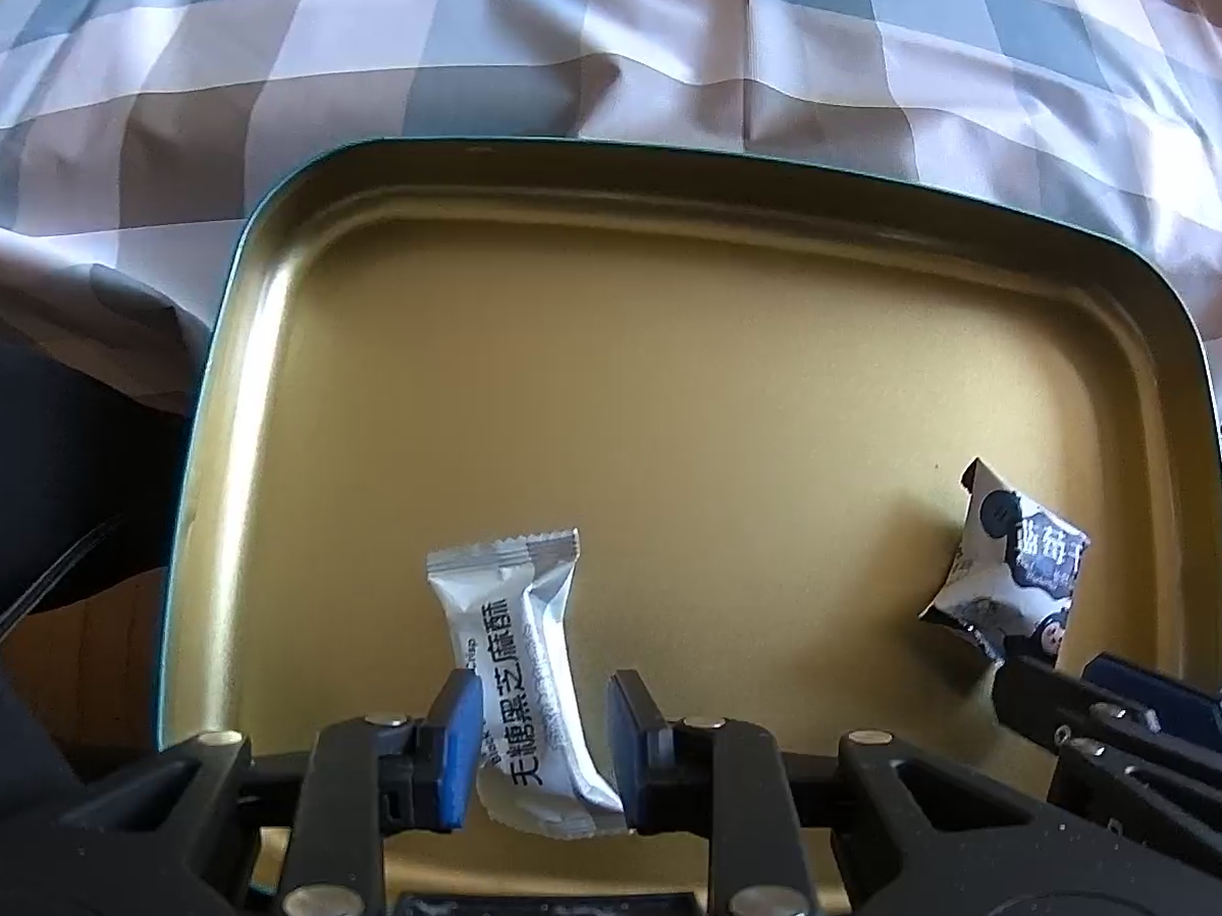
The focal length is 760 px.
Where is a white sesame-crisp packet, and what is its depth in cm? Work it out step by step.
Pixel: (519, 677)
Opposite edges: (499, 540), (552, 839)
Apparent span = √((552 - 499)² + (839 - 540)²) = 304 px
True span ≈ 8.0 cm
Depth = focal length × true span / apparent span = 760 × 8.0 / 304 = 20.0 cm
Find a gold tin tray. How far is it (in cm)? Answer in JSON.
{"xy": [733, 363], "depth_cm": 22.4}
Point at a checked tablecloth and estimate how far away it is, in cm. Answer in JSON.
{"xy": [428, 35], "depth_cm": 26.6}
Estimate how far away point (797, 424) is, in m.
0.220
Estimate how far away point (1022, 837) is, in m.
0.063
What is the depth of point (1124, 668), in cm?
16.0
